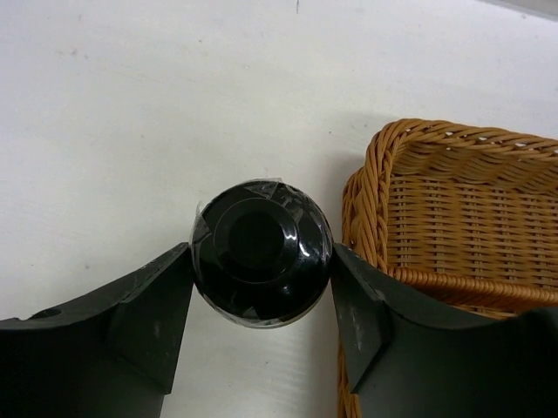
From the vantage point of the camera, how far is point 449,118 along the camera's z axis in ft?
0.967

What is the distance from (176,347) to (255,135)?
0.614 ft

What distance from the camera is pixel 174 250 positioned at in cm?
13.4

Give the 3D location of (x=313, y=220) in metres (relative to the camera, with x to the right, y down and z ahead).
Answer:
(0.015, 0.003, 0.128)

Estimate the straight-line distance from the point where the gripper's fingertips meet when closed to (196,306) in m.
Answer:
0.108

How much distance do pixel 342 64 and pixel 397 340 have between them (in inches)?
11.07

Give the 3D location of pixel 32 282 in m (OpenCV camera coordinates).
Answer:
(-0.163, 0.047, 0.228)

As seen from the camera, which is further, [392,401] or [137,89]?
[137,89]

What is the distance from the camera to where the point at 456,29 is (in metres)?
0.323

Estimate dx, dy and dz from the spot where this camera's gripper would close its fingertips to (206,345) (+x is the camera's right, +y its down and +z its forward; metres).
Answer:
(-0.040, 0.072, 0.079)

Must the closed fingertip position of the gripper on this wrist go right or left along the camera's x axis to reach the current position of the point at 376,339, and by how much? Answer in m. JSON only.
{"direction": "right", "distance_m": 0.030}

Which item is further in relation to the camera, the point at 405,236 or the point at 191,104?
the point at 191,104

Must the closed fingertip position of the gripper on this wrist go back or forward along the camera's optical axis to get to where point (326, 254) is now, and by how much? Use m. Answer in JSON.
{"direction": "back", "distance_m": 0.022}

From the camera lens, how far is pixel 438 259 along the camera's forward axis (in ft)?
0.824

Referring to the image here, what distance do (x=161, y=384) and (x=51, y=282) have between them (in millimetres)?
168

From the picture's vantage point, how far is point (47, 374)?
0.057 m

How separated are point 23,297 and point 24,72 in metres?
0.177

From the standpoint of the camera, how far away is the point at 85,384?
0.218ft

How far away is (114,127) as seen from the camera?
0.263 m

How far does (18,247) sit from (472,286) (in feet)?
0.964

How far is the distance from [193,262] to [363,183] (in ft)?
0.408

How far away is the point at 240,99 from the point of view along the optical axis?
28.0 centimetres

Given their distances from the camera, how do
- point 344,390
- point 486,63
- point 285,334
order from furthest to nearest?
point 486,63 > point 285,334 > point 344,390

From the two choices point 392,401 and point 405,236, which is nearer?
point 392,401

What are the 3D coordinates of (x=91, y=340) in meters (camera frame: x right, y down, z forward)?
(-0.036, 0.025, 0.067)

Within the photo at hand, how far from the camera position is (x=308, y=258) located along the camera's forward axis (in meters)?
0.121

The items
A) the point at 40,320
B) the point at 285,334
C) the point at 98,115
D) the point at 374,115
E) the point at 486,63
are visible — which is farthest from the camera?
the point at 486,63
